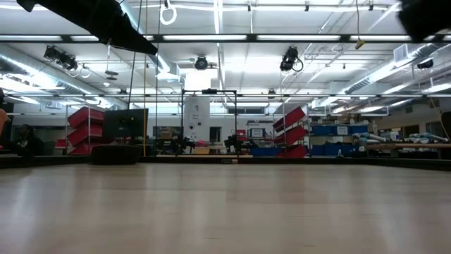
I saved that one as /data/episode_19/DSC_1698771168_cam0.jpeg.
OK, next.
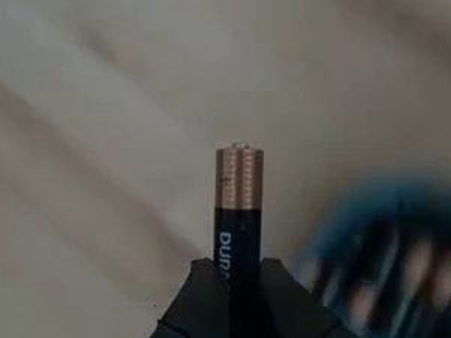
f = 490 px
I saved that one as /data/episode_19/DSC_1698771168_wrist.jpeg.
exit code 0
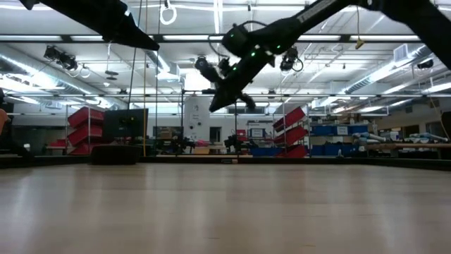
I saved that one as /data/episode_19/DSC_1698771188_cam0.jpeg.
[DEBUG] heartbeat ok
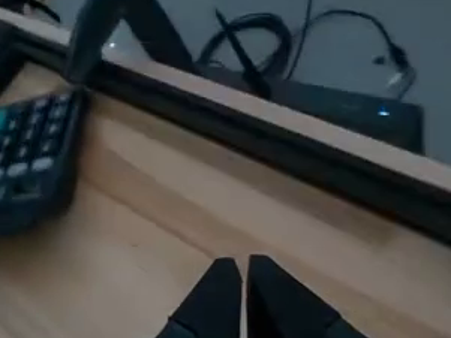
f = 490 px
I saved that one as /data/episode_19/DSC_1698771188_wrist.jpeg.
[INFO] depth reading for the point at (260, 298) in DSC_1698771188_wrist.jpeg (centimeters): 8.3
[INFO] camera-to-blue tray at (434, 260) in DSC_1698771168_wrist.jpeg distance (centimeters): 22.1
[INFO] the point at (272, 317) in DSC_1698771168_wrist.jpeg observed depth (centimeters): 7.6
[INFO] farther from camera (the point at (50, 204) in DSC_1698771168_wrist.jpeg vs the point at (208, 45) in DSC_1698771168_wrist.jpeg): point at (50, 204) in DSC_1698771168_wrist.jpeg
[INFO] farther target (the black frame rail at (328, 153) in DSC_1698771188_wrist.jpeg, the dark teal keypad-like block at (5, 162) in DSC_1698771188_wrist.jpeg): dark teal keypad-like block
